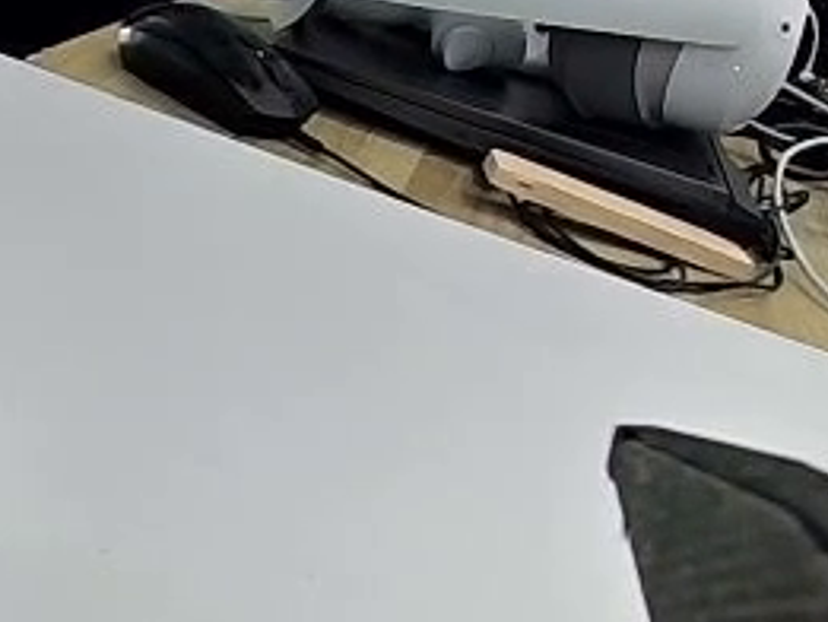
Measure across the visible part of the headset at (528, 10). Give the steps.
True size ≈ 26.7 cm
Edge pixels: (280, 9), (809, 13)
Size in the image = √((809 − 280)² + (13 − 9)²) = 529 px
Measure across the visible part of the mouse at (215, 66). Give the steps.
True size ≈ 10.3 cm
Edge pixels: (133, 16), (306, 123)
Size in the image = √((306 − 133)² + (123 − 16)²) = 203 px
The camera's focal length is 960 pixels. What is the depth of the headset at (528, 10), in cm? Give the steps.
Depth = focal length × true size / size in the image = 960 × 26.7 / 529 = 48.5 cm
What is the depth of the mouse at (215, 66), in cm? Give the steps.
Depth = focal length × true size / size in the image = 960 × 10.3 / 203 = 48.7 cm
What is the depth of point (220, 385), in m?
0.27
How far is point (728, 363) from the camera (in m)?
0.36
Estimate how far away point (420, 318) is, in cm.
33.1
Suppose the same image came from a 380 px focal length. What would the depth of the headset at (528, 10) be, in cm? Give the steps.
Depth = focal length × true size / size in the image = 380 × 26.7 / 529 = 19.2 cm
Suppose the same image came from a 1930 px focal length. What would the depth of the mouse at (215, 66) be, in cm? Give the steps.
Depth = focal length × true size / size in the image = 1930 × 10.3 / 203 = 97.9 cm
